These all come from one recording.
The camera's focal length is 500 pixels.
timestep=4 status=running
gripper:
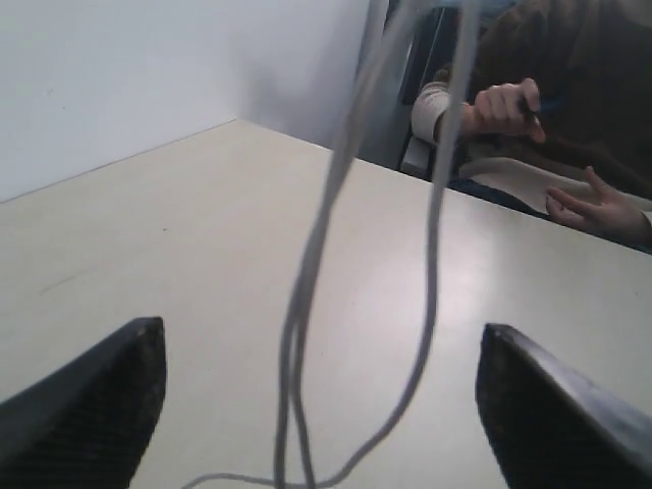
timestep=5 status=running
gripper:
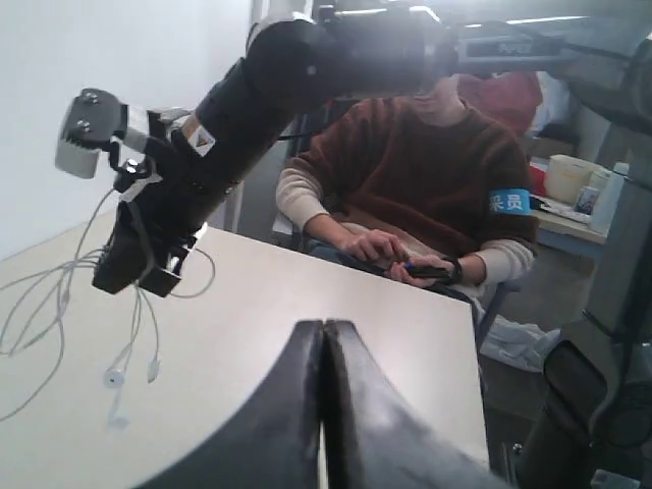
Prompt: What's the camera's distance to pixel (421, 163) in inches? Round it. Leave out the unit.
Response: 49

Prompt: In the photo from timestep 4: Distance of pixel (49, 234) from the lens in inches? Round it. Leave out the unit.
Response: 18

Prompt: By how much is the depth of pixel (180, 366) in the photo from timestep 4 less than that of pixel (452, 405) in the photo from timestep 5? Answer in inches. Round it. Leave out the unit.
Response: 11

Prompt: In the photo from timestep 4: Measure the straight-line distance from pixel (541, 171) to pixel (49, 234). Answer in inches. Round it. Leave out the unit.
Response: 31

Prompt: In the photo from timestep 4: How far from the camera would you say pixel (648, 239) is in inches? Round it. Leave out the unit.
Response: 30

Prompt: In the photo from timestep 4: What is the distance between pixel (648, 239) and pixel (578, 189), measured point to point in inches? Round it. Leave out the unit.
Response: 6

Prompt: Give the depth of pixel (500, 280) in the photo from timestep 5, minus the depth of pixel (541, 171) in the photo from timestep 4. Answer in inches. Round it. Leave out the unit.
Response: 12

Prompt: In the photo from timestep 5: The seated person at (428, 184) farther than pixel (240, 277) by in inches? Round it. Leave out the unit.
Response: 16

